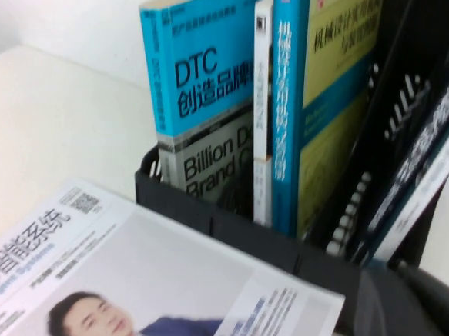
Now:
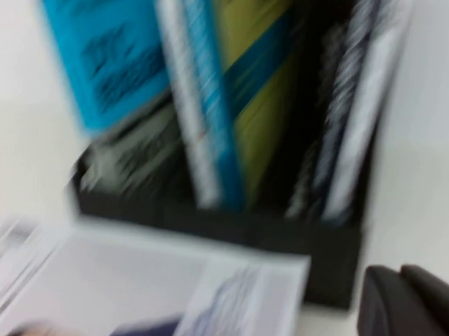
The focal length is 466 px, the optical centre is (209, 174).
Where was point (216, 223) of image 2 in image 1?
[265, 246]
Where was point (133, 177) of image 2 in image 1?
[195, 178]
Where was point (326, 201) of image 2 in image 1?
[373, 249]
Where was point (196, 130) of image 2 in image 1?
[264, 153]
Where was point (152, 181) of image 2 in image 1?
[210, 183]
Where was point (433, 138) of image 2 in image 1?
out of view
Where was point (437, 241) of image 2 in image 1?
out of view
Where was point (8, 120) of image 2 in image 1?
[83, 77]
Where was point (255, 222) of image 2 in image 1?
[302, 257]
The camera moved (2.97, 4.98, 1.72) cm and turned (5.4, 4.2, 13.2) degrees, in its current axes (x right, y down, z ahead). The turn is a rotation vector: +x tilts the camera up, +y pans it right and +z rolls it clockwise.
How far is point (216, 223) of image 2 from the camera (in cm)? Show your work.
Match in image 1: (265, 246)
Lens distortion: small
With the camera's turn undone = (265, 246) rotated by (-5.4, -4.2, -13.2) degrees = (252, 280)
Disparity in y = 280 - 223 = 57 px
Pixels from centre = 280 - 174 = 106 px
Depth = (focal length * move down - pixels from centre * move ahead) / disparity = (466 * 4.98 - 106 * 1.72) / 57 = (2320.68 - 182.32) / 57 = 2138.36 / 57 = 37.5 cm
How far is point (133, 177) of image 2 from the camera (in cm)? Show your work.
Match in image 1: (195, 178)
Lens distortion: small
With the camera's turn undone = (195, 178) rotated by (-5.4, -4.2, -13.2) degrees = (167, 229)
Disparity in y = 229 - 177 = 52 px
Pixels from centre = 229 - 174 = 55 px
Depth = (focal length * move down - pixels from centre * move ahead) / disparity = (466 * 4.98 - 55 * 1.72) / 52 = (2320.68 - 94.6) / 52 = 2226.08 / 52 = 42.8 cm
